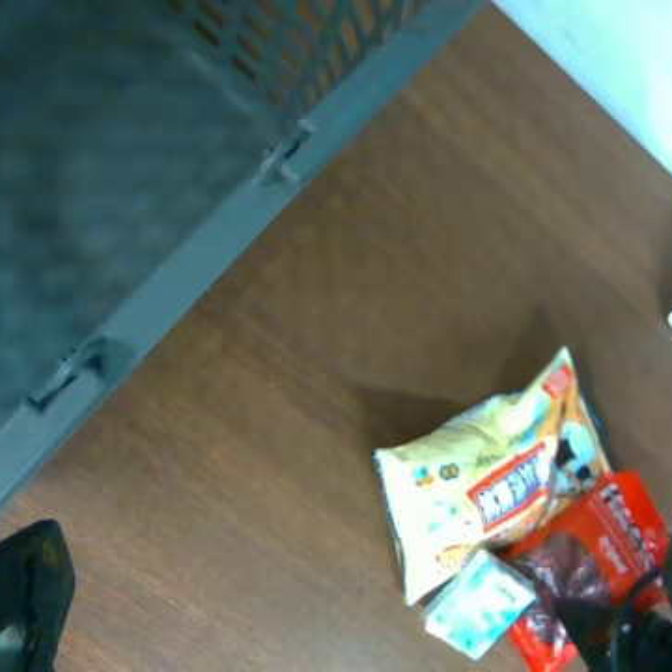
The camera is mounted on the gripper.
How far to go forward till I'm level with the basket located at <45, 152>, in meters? Around 0.368 m forward.
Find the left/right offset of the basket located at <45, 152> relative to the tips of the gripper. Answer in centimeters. My estimate is 23.2 cm left.
